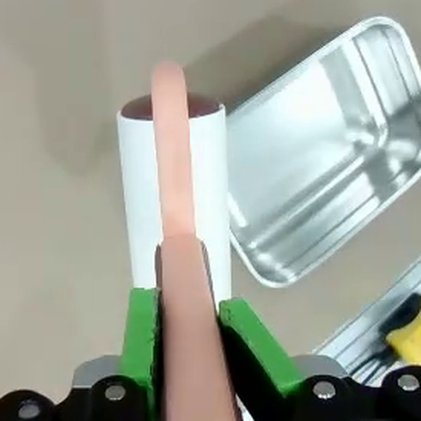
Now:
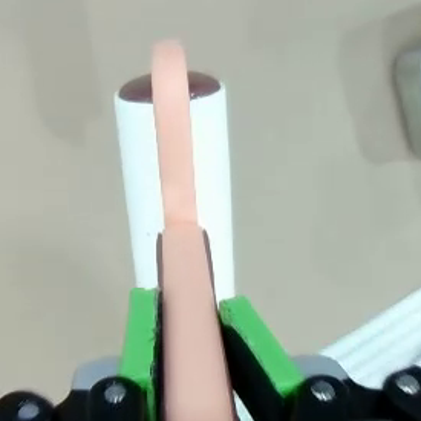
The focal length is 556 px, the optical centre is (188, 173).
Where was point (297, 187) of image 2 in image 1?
[74, 323]
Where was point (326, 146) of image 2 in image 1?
[101, 268]
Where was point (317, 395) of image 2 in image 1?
on the gripper
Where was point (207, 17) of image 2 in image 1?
out of view
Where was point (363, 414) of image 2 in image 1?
on the gripper
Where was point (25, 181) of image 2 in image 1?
out of view
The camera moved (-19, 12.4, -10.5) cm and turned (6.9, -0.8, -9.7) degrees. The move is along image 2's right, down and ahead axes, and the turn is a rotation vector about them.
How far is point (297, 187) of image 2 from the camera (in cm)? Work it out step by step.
Match in image 1: (74, 323)
Lens distortion: too large to triangulate
Estimated depth ≈ 47.1 cm
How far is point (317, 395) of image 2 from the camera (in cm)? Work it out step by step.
Match in image 1: it moves with the camera, so can't triangulate
Estimated depth ≈ 10.8 cm
